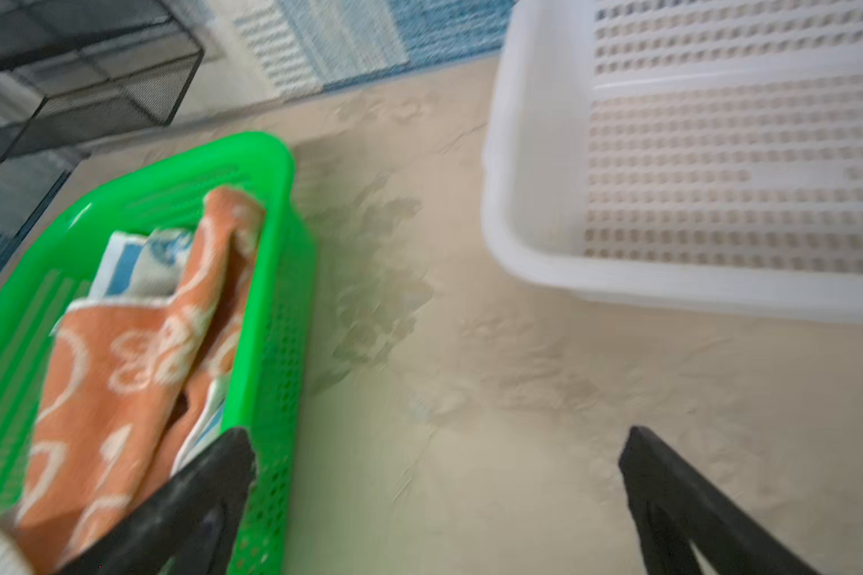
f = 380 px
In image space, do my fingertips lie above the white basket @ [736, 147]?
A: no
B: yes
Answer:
A
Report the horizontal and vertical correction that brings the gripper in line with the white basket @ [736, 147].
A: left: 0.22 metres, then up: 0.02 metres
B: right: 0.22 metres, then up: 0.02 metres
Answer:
B
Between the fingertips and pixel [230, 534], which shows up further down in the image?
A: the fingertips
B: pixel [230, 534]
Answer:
B
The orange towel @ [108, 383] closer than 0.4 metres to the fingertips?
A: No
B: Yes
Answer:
B
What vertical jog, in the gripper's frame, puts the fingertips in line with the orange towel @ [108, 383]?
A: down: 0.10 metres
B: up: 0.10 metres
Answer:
A
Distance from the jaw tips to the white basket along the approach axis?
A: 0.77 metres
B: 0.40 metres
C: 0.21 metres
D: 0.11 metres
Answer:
C
